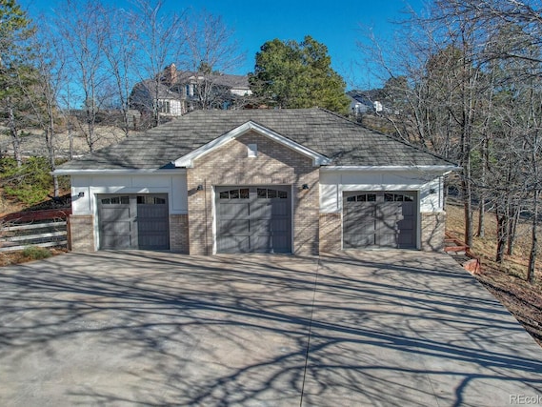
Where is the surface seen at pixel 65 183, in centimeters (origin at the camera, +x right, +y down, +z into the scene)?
(-1188, -115, 2391)

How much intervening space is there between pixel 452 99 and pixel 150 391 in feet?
50.6

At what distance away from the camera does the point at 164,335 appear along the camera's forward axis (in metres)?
7.31

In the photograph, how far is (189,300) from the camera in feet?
29.9

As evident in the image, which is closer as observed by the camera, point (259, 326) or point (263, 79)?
point (259, 326)

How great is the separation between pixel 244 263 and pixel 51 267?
549 centimetres

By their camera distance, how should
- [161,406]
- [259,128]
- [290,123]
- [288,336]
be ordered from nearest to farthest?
[161,406], [288,336], [259,128], [290,123]

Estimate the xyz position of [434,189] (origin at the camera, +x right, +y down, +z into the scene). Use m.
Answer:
(5.27, -0.46, 13.47)

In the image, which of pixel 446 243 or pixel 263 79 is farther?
pixel 263 79

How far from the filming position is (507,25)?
800 centimetres

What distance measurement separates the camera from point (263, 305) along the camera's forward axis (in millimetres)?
8827

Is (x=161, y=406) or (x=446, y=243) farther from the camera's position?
(x=446, y=243)

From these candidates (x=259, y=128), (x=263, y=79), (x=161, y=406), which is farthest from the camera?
(x=263, y=79)

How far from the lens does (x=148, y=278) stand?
10765mm

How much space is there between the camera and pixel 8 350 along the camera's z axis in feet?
22.1

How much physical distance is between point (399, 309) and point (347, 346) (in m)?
2.24

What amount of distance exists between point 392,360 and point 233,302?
365 centimetres

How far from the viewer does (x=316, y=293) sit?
9670mm

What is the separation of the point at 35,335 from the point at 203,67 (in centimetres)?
2214

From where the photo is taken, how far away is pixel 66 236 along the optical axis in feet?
48.8

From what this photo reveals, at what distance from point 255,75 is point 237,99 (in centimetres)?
205

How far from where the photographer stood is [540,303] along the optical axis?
36.5 feet

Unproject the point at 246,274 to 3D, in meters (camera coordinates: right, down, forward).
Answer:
(-0.66, 1.89, 11.16)
